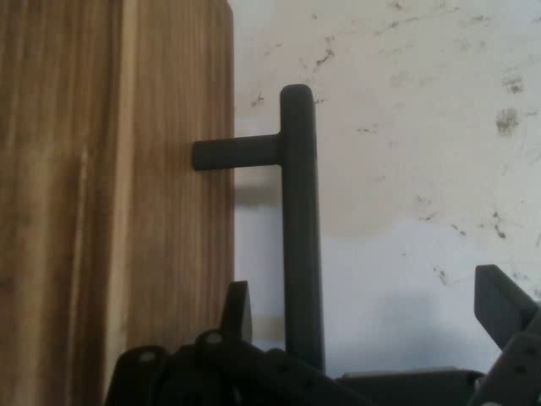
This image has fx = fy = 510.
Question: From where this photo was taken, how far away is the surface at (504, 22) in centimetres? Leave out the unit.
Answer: 26.6

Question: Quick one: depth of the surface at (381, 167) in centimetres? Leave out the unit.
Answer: 26.7

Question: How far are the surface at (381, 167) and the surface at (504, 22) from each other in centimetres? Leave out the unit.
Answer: 9.7

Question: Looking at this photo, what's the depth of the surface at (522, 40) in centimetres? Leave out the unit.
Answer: 26.2

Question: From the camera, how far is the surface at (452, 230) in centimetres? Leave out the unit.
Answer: 25.3

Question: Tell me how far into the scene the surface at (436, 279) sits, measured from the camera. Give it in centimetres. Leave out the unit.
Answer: 25.1

